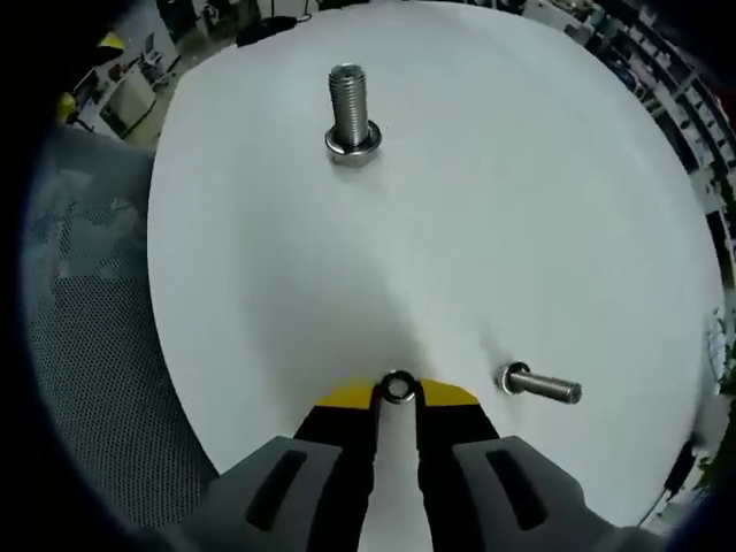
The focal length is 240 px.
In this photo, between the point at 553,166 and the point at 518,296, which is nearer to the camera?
the point at 518,296

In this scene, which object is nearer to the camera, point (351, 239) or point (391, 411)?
point (391, 411)

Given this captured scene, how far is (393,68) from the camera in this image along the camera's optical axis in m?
0.18

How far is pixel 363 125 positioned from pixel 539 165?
14.7 centimetres

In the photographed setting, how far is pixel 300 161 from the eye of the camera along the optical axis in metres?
0.15

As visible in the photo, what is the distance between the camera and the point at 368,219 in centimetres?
14.0

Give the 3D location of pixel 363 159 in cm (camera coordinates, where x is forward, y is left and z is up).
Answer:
(15.0, 1.4, 7.8)

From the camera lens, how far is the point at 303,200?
0.14 m

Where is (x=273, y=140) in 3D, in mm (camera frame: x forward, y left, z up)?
(155, 88, 105)

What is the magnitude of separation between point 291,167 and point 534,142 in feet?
0.68

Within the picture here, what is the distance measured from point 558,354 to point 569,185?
0.14 m

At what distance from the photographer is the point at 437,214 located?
143mm

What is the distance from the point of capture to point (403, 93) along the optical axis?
17.1 cm

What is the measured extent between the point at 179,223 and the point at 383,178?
6.38 inches

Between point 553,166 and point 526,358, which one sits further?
point 553,166

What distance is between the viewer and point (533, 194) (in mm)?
151

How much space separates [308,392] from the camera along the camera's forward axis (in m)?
0.12

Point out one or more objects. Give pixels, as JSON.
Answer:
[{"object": "mesh chair", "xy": [81, 345]}]
